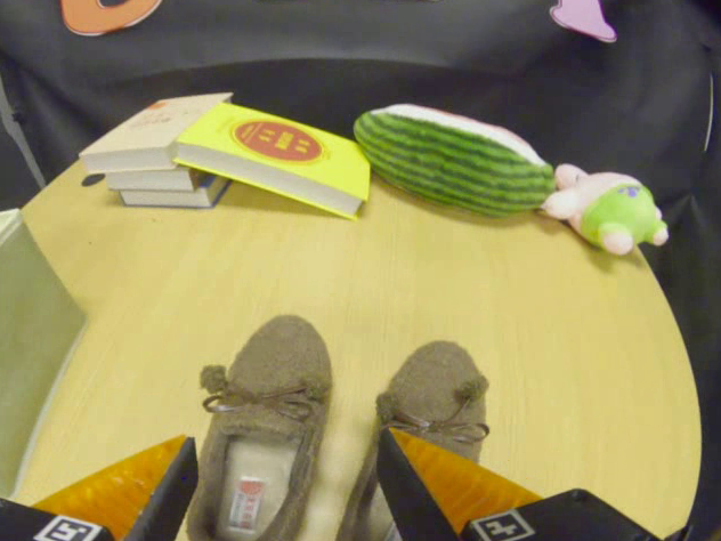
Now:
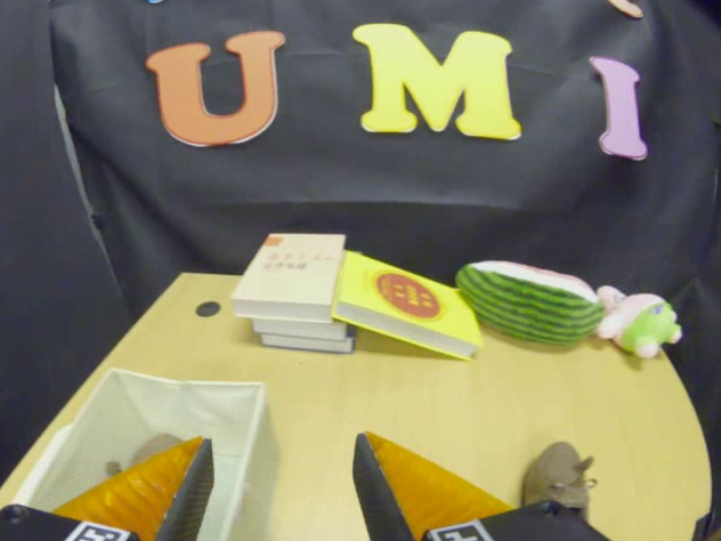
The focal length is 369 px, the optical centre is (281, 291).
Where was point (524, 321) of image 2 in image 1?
[428, 173]
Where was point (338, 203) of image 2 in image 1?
[230, 65]
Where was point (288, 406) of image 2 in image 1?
[118, 263]
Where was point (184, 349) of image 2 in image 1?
[51, 216]
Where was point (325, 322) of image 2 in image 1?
[171, 168]
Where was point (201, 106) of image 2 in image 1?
[96, 2]
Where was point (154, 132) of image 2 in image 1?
[58, 32]
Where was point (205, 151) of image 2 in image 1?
[102, 38]
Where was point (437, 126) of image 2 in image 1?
out of view
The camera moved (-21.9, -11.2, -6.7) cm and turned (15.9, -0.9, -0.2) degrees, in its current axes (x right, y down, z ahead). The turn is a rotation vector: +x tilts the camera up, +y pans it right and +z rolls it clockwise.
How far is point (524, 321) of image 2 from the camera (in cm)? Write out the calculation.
Same point in image 1: (428, 173)
Lens distortion: too large to triangulate
Estimated depth: about 55.4 cm
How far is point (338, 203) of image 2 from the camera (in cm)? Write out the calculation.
Same point in image 1: (230, 65)
Lens distortion: too large to triangulate
Estimated depth: about 79.8 cm
